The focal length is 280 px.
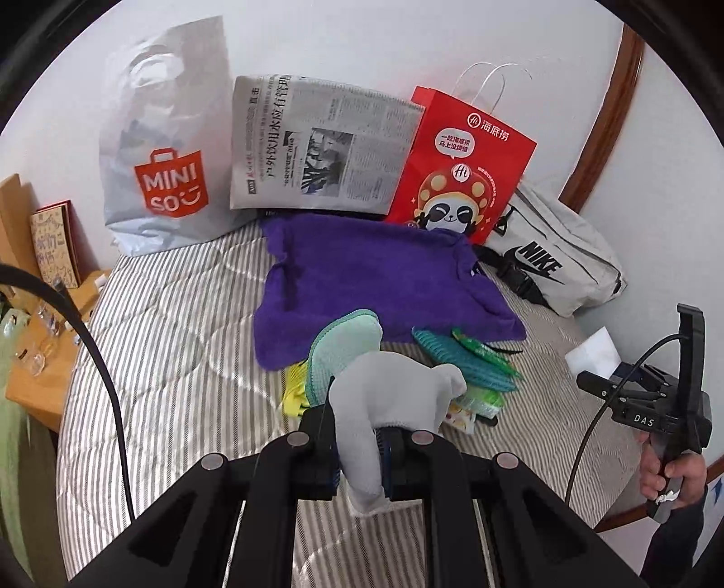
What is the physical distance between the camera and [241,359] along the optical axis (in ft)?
0.86

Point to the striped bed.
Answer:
[172,344]

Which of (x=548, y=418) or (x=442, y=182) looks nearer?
(x=548, y=418)

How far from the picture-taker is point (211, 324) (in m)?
0.28

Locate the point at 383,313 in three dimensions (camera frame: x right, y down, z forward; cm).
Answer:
(3.3, -0.1, 34.7)

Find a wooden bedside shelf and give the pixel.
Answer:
(36, 389)

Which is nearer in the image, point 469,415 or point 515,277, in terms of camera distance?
point 469,415

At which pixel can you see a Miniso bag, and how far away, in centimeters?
[168,149], 20.3 centimeters

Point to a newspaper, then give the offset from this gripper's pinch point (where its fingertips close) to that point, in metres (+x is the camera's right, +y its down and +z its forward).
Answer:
(317, 149), offset (-0.057, -0.267, 0.211)

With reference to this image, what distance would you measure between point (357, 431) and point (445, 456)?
0.03 meters

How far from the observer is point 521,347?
0.38 m

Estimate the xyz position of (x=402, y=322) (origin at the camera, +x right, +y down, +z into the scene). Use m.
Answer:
(0.049, 0.009, 0.302)

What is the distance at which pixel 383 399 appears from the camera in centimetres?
9.4

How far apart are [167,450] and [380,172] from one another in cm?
44.6

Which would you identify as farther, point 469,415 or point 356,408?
point 469,415

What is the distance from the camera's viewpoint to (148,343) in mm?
239

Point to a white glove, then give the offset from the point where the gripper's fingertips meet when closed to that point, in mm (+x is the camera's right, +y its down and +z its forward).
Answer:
(394, 398), offset (13, -5, -36)

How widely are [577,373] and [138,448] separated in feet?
1.39

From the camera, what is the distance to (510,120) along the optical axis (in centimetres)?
42.1

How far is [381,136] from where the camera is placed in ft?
1.13

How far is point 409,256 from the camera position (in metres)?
0.45

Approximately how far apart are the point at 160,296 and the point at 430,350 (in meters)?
0.32
